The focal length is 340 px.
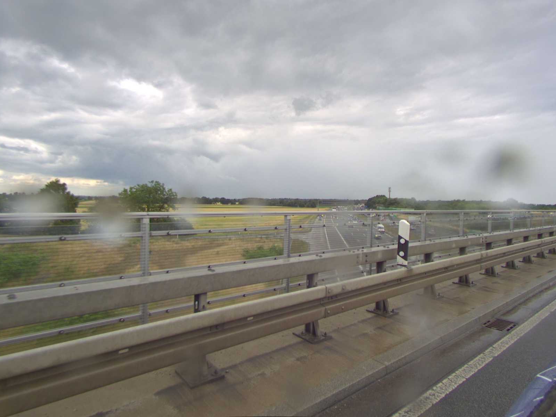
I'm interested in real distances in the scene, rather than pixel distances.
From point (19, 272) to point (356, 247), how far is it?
200 feet

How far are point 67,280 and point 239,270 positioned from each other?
72.2ft

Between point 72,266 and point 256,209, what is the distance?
53336mm

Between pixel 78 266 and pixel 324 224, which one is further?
pixel 78 266

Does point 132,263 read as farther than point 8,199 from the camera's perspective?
No

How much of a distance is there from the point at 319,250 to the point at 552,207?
560 inches

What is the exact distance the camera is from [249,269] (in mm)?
44194

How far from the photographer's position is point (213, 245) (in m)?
73.9

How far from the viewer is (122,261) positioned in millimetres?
52942

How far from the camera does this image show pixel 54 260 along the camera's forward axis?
53.3 m

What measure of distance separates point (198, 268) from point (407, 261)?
39206 mm

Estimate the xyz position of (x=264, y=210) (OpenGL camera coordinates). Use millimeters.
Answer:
(-178, -24, -4473)

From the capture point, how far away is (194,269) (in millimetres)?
43952

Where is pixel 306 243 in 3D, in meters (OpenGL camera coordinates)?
(6.03, -7.04, -73.47)

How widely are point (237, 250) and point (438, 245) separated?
6175 centimetres

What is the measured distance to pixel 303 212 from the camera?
16.3ft

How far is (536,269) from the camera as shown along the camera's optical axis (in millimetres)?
7681

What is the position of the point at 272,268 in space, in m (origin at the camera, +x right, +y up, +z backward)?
(-0.70, -7.65, -45.88)

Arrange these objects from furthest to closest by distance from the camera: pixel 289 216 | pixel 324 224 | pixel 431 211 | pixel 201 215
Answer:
pixel 431 211 → pixel 324 224 → pixel 289 216 → pixel 201 215

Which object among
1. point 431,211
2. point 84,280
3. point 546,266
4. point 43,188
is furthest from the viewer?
point 43,188

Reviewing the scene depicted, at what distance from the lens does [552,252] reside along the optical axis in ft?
33.8

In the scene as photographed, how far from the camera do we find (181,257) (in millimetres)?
57654

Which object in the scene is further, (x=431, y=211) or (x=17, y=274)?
(x=17, y=274)
